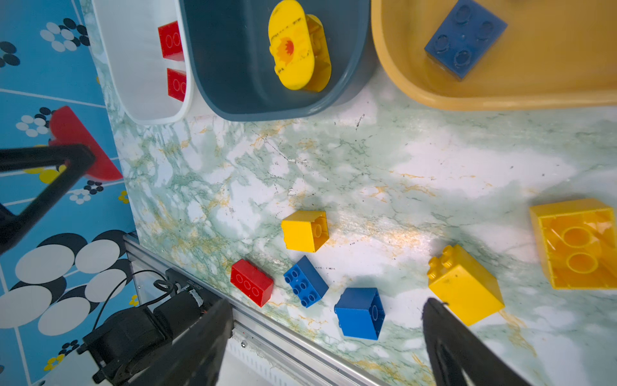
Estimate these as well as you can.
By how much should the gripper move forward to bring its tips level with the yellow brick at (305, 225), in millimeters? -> The yellow brick at (305, 225): 119 mm.
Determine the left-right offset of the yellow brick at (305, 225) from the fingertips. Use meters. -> About 0.017 m to the left, I think.
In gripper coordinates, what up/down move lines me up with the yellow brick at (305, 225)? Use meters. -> The gripper should go 0.043 m down.
